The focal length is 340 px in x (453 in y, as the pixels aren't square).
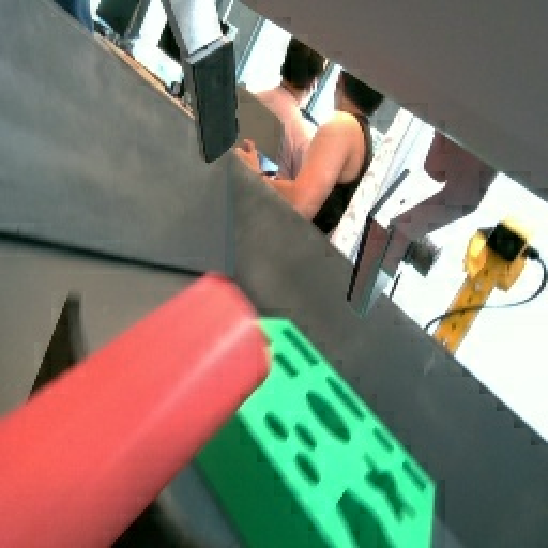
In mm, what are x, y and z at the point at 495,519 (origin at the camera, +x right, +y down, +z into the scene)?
(291, 235, 423)

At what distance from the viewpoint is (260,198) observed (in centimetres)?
62.9

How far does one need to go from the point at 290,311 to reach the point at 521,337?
2.309 metres

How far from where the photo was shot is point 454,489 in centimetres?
44.3

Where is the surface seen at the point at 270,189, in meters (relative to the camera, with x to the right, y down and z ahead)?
(0.006, -0.118, 0.625)

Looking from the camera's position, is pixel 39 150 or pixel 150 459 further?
pixel 39 150

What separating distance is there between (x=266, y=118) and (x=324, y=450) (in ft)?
4.516

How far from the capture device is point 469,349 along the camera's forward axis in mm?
2262

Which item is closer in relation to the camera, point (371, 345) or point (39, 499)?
point (39, 499)

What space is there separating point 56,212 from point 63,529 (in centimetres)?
29.6

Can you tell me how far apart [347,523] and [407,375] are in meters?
0.280

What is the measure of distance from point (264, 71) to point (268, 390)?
464.8cm

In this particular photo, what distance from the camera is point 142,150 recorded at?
45.1 centimetres

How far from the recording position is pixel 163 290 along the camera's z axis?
16.42 inches

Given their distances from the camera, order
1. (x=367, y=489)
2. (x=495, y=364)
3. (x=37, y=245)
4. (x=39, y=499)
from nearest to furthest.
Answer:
(x=39, y=499)
(x=367, y=489)
(x=37, y=245)
(x=495, y=364)

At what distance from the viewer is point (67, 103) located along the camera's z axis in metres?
0.361

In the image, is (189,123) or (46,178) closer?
(46,178)

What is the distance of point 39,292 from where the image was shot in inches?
10.85

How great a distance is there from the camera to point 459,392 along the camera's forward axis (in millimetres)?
467

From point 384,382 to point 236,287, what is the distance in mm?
274

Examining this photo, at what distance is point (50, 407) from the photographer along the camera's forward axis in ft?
0.371

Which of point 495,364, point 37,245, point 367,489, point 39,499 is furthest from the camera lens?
point 495,364

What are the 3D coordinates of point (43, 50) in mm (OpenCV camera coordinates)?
(-236, -177, 348)
